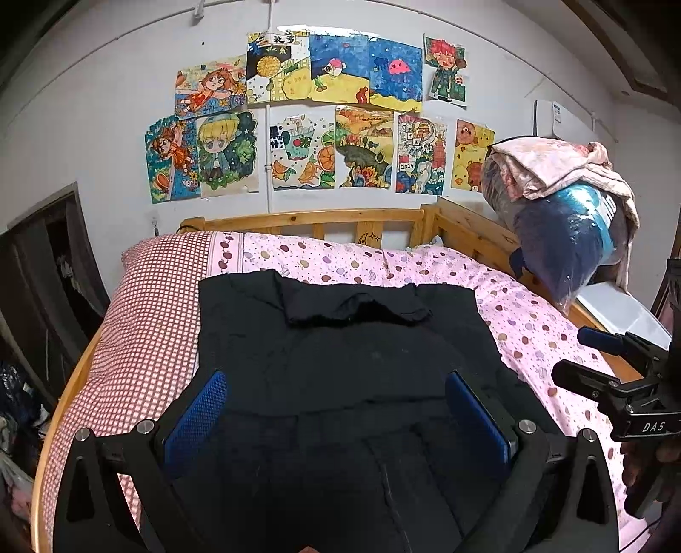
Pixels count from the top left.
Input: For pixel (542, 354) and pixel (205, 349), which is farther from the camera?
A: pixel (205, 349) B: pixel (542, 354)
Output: B
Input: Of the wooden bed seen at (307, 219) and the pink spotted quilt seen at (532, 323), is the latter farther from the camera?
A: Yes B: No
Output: B
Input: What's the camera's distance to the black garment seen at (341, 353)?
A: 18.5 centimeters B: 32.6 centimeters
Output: B
